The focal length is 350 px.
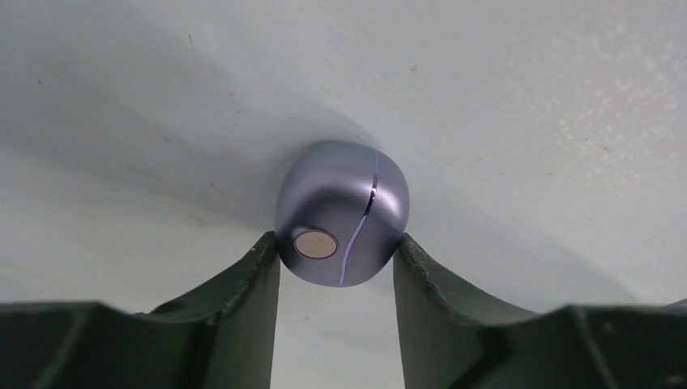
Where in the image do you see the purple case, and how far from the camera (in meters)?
(343, 199), 0.115 meters

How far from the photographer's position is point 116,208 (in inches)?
5.99

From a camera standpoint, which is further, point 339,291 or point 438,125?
point 339,291

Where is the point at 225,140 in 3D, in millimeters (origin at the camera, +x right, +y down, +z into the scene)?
(-44, -20, 128)

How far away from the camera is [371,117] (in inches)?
4.78

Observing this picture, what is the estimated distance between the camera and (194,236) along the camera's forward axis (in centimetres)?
16.4

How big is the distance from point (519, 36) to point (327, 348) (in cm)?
21.9

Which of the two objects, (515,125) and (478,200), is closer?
(515,125)

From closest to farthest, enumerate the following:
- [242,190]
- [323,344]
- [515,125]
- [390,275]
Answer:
[515,125], [242,190], [390,275], [323,344]

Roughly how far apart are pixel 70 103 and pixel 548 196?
18.5 centimetres

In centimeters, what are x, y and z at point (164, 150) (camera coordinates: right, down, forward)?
(-6.8, -1.7, 13.1)

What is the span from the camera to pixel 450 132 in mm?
125

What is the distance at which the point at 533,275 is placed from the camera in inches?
7.24

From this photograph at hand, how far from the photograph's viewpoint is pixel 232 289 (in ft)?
0.28

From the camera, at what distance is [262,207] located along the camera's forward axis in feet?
0.49

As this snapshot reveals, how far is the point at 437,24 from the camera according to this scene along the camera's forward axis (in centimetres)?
10.1

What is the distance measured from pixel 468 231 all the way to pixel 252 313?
0.11 m

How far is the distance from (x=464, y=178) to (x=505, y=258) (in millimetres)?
62
